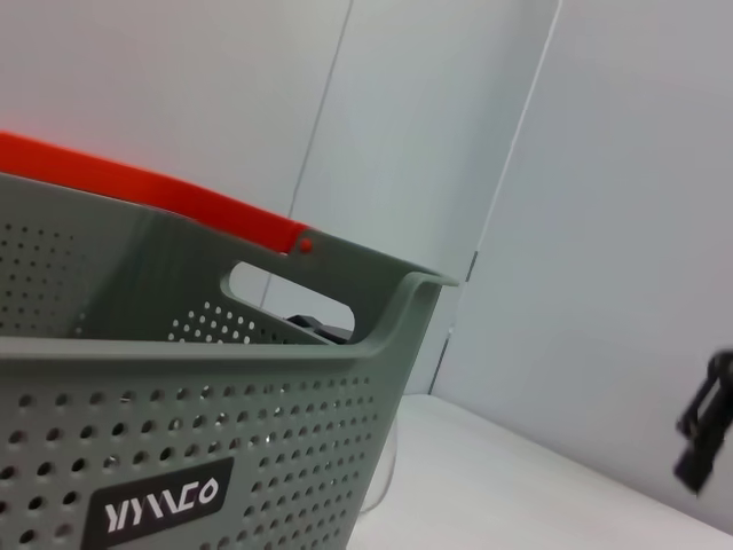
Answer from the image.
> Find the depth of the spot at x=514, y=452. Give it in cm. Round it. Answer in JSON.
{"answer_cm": 82}
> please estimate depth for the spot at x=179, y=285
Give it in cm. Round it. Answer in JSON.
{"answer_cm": 49}
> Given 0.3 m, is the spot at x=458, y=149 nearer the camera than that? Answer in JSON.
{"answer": false}
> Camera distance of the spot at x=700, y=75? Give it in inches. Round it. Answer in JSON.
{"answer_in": 33}
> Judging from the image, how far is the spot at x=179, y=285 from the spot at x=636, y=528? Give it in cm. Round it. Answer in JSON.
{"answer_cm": 50}
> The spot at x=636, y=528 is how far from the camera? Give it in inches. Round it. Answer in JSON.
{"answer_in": 27}
